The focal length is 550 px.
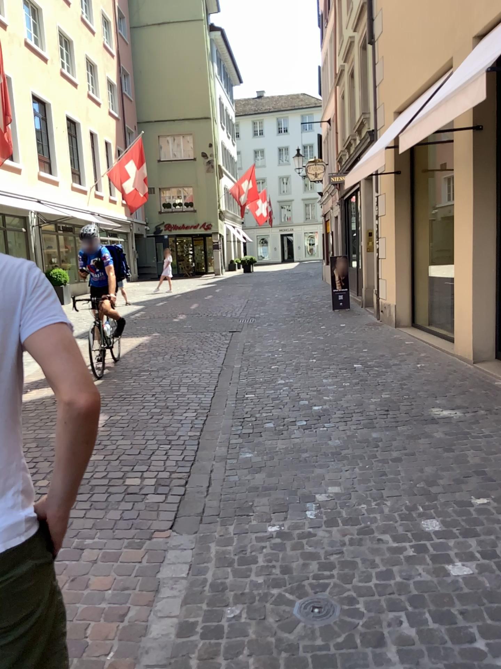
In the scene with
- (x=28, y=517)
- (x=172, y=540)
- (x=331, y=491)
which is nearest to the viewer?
(x=28, y=517)

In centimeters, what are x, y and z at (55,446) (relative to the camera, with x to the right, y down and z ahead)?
(-35, 20, 99)

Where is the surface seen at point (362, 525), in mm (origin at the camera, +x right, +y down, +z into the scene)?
(591, 1024, 2949)

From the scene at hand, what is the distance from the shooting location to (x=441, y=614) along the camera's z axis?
2211 mm

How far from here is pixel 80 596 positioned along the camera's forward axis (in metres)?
2.48

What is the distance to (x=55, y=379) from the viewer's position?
39.2 inches

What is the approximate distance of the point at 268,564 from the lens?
2.65m

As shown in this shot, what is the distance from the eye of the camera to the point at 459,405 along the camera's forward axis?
15.9ft

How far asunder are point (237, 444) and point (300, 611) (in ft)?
6.75

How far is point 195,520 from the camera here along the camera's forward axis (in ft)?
10.4

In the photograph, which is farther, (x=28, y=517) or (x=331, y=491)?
(x=331, y=491)

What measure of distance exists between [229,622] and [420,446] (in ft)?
7.19

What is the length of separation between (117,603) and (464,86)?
13.4 feet

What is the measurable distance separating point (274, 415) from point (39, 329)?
402cm

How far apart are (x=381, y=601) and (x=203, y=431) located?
2.51m

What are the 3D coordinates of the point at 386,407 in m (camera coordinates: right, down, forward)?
(1.20, 0.67, 4.93)

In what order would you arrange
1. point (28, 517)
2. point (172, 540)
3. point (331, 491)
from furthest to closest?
point (331, 491)
point (172, 540)
point (28, 517)

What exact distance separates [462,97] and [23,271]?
4155 mm

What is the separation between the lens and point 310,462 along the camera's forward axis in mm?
3875

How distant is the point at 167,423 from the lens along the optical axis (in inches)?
189

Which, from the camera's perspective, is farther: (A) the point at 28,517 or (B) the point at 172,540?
(B) the point at 172,540

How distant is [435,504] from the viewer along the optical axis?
312 cm
